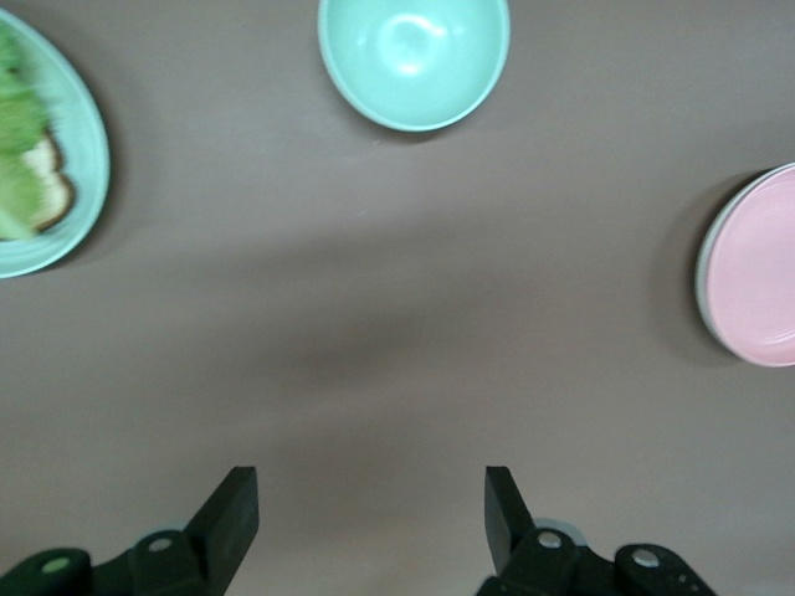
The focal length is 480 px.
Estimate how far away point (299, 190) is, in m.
0.409
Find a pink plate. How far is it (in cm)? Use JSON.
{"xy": [747, 261], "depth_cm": 46.9}
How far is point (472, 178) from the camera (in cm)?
42.4
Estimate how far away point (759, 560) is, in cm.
58.8
